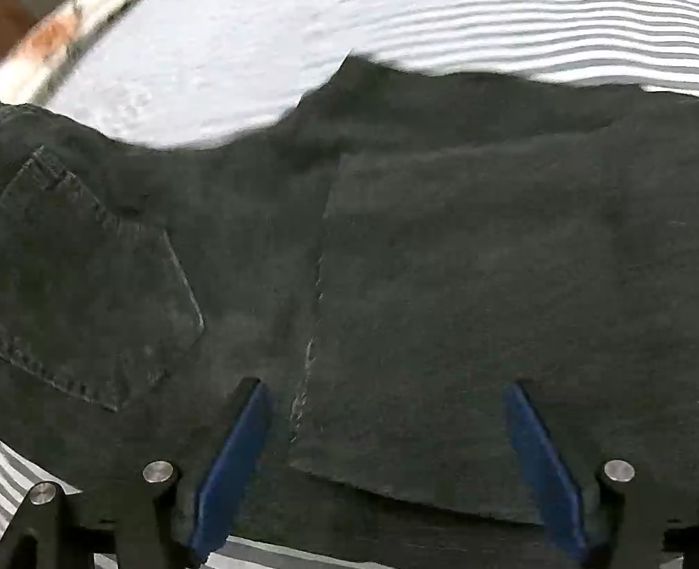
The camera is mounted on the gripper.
What is the depth value of the spot at pixel column 89, row 502? (Unit: centimetres) Reply in plain English.
Answer: Relative to the camera, the spot at pixel column 89, row 502 sits at a depth of 6.7 centimeters.
Any striped bed in view? Answer yes or no.
Answer: yes
Depth to the spot at pixel column 326, row 117, please. (Unit: centimetres) Reply in plain English.
Answer: Looking through the camera, the spot at pixel column 326, row 117 is about 24.2 centimeters away.
